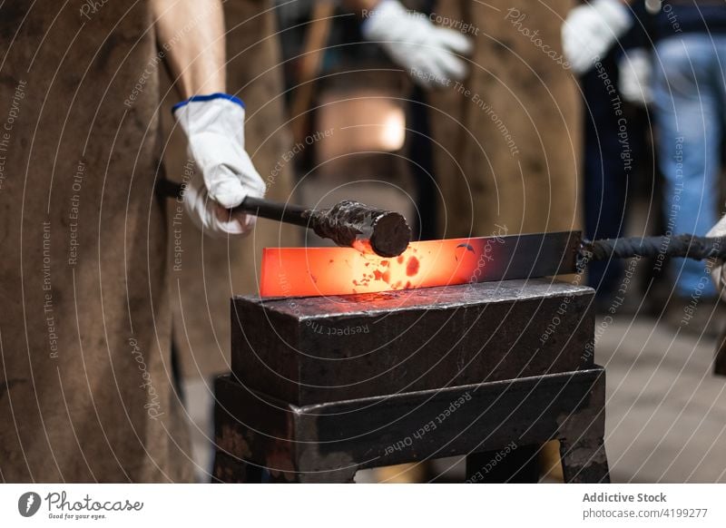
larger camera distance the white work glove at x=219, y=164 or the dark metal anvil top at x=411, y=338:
The white work glove.
